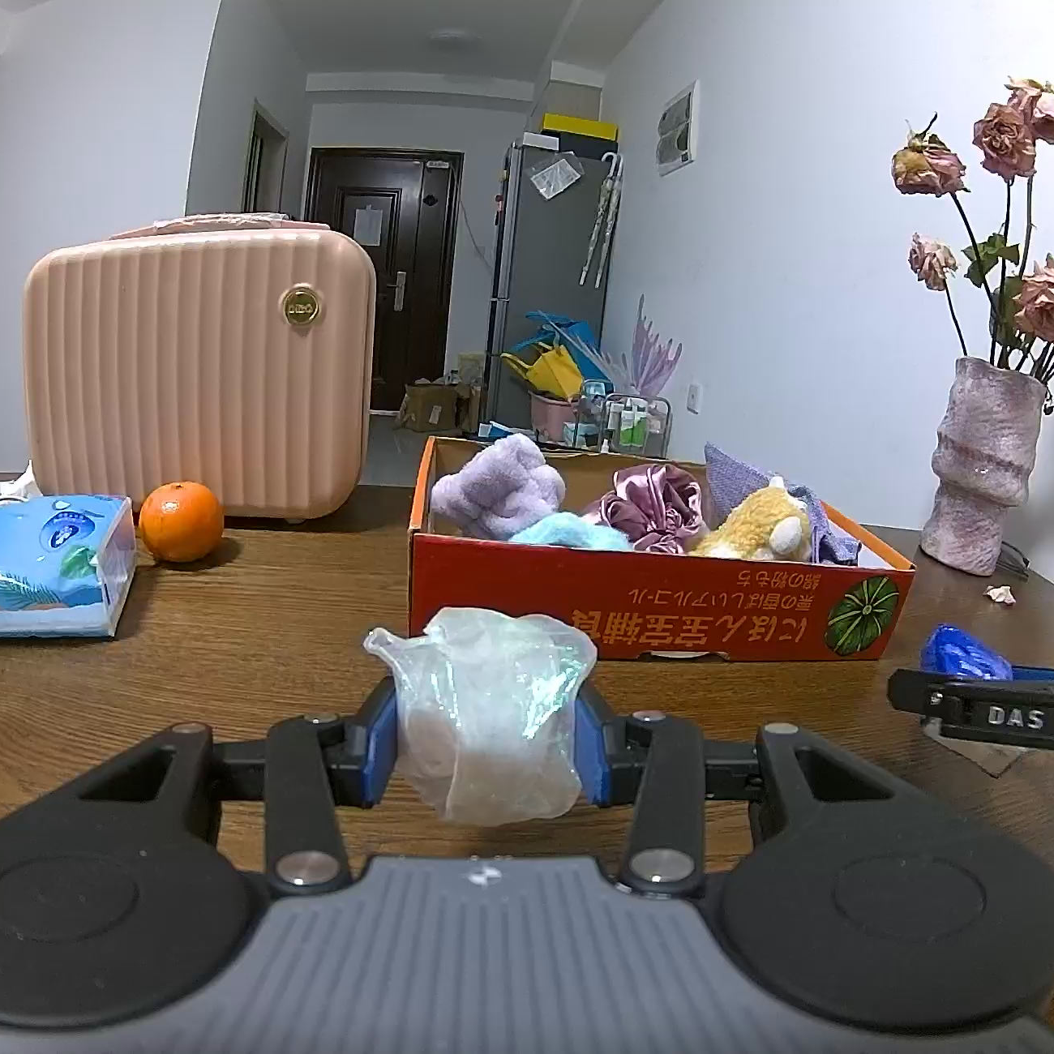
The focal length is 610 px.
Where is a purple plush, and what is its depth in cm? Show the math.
Position in the image: (506, 488)
Opposite edges: (451, 520), (547, 464)
Span in pixels = √((547 - 451)² + (520 - 464)²) = 111 px
True span ≈ 6.3 cm
Distance = focal length × true span / span in pixels = 610 × 6.3 / 111 = 34.6 cm
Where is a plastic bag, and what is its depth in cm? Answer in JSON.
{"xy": [488, 686], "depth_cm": 13.0}
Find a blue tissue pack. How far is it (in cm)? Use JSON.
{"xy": [37, 565], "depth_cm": 26.9}
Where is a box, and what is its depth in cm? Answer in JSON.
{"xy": [636, 601], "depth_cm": 32.0}
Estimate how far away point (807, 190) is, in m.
1.134
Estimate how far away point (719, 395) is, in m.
1.666
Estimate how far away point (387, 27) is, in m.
2.640
